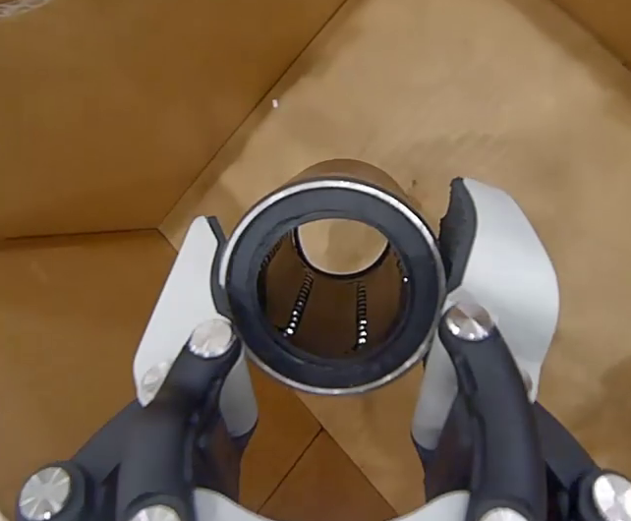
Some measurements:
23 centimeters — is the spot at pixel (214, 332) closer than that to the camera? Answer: yes
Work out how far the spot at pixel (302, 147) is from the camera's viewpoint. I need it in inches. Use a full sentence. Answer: Looking through the camera, the spot at pixel (302, 147) is about 9 inches away.
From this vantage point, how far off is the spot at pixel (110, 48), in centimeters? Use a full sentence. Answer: The z-distance from the camera to the spot at pixel (110, 48) is 15 centimeters.
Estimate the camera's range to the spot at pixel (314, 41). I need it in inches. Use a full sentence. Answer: The estimated depth of the spot at pixel (314, 41) from the camera is 9 inches.
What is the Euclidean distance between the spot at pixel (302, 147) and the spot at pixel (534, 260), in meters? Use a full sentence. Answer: The segment joining the spot at pixel (302, 147) and the spot at pixel (534, 260) has a length of 0.16 meters.
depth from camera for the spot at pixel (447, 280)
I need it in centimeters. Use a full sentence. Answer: In this image, the depth of the spot at pixel (447, 280) is roughly 10 centimeters.
